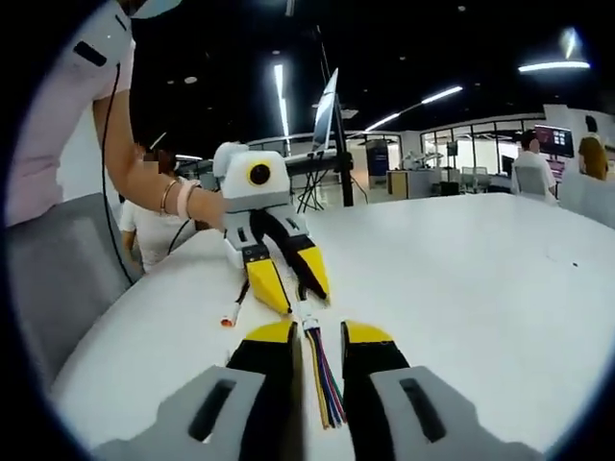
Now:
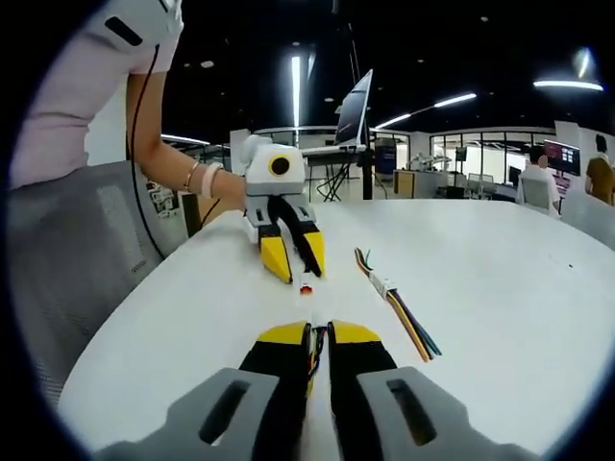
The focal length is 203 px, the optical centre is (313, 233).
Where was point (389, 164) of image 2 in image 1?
[382, 166]
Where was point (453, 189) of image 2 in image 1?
[447, 185]
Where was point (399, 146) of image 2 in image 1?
[390, 146]
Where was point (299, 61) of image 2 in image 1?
[282, 70]
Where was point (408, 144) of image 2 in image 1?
[400, 144]
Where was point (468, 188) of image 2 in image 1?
[462, 182]
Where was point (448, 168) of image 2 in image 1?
[440, 164]
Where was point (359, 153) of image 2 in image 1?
[331, 158]
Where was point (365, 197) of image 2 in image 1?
[346, 204]
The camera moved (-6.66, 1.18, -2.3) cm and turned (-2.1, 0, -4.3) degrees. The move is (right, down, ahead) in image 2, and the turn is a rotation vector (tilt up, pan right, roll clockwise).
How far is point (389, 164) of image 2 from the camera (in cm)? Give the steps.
In image 1: (382, 166)
Lens distortion: too large to triangulate
Depth ≈ 518.6 cm
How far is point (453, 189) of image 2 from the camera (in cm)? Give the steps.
In image 1: (447, 185)
Lens distortion: too large to triangulate
Depth ≈ 377.2 cm
